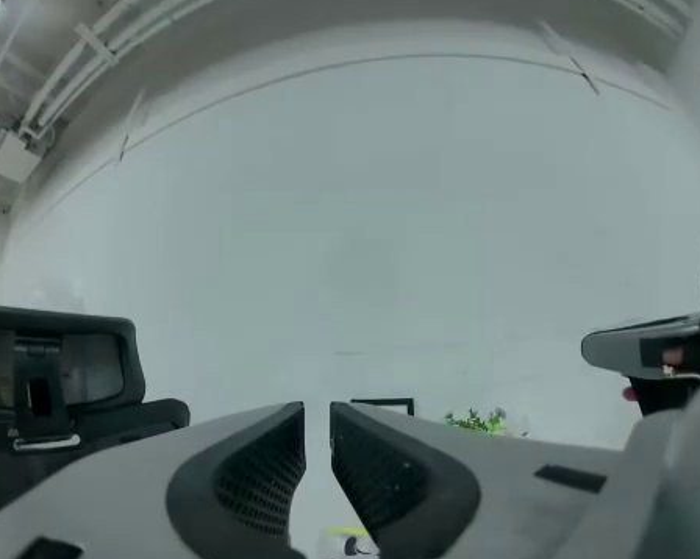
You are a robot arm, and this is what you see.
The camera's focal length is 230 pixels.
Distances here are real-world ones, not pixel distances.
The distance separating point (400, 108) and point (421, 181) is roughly 0.32 metres.
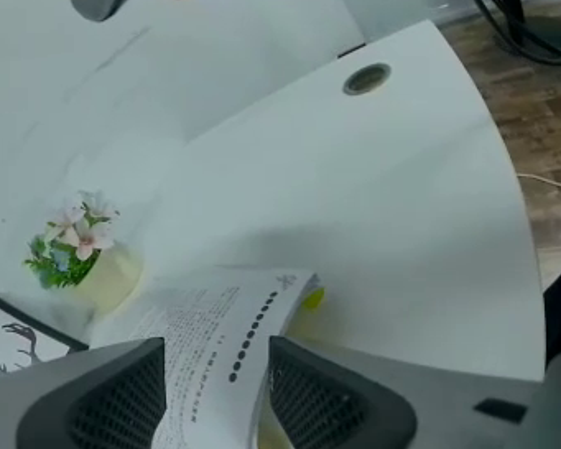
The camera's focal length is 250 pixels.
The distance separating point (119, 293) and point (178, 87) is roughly 0.59 metres.
